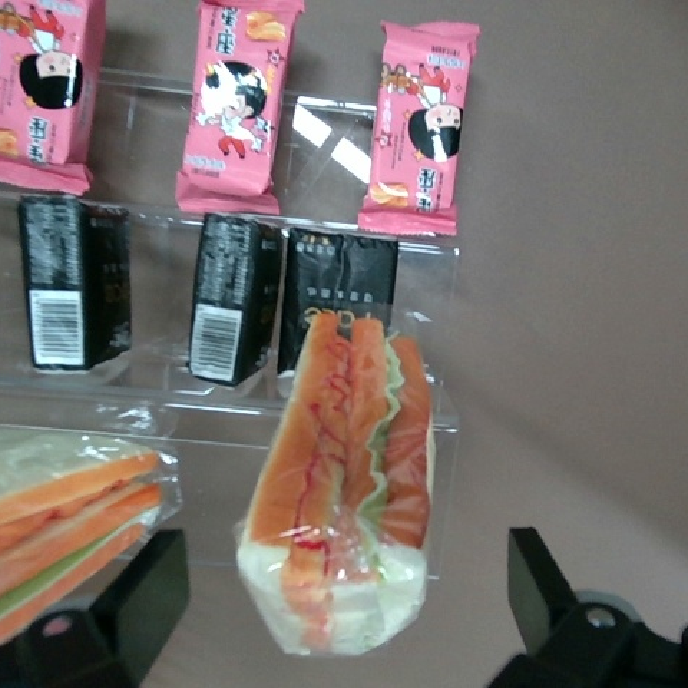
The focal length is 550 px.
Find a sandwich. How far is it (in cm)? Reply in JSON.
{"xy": [347, 482], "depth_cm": 15.5}
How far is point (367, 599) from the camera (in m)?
0.15
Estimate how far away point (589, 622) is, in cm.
9.4
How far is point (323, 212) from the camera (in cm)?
37.2
